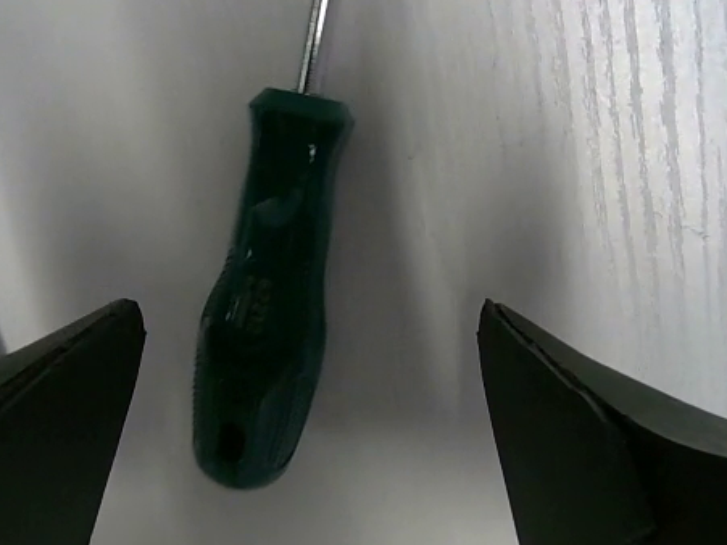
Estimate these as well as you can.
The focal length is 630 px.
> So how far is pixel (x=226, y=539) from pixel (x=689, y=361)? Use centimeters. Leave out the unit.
14.1
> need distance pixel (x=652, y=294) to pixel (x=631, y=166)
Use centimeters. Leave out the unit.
3.1
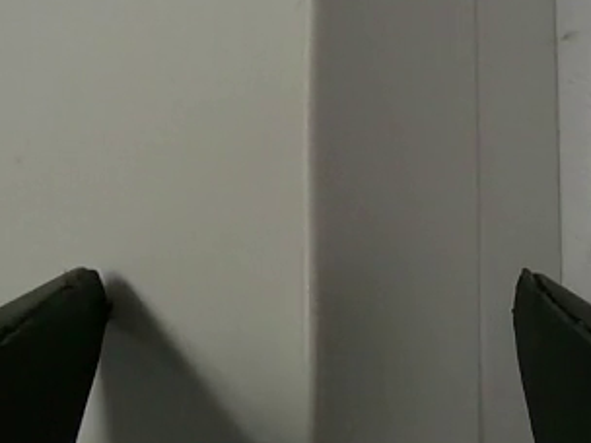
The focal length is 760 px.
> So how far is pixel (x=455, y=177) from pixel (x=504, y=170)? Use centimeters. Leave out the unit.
3.6
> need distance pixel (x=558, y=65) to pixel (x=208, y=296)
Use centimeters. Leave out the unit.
17.7
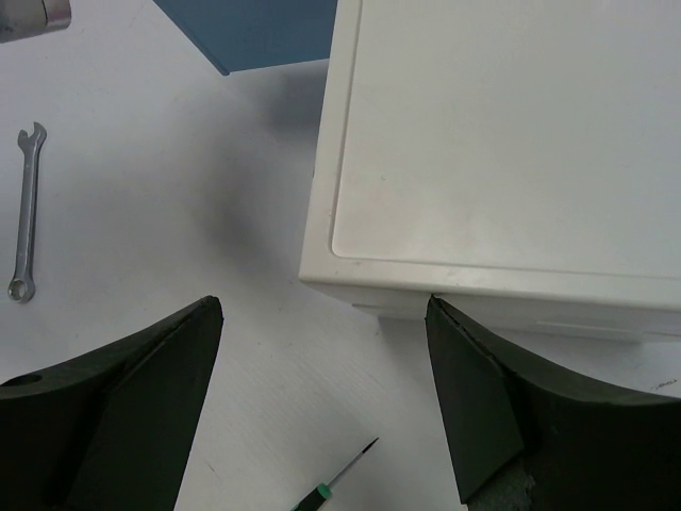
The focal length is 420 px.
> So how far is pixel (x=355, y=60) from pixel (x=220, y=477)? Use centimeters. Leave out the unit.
29.1
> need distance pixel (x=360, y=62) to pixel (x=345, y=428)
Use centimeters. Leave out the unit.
23.1
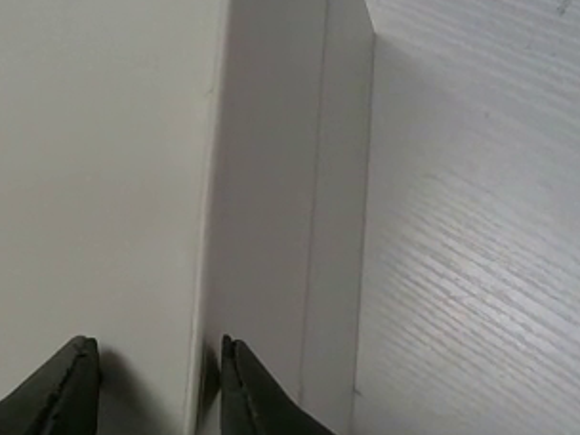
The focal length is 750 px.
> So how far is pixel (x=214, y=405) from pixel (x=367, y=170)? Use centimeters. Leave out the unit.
18.0
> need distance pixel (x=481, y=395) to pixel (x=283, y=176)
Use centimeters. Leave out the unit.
13.3
